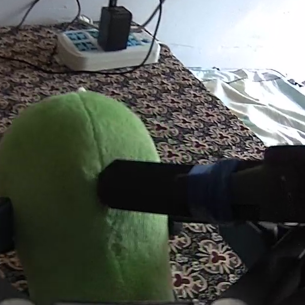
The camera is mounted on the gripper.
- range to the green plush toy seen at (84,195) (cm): 12.5
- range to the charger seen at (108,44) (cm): 56.7
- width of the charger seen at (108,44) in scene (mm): 49
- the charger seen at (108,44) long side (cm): 7.3
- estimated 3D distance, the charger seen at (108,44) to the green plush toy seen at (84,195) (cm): 46.3
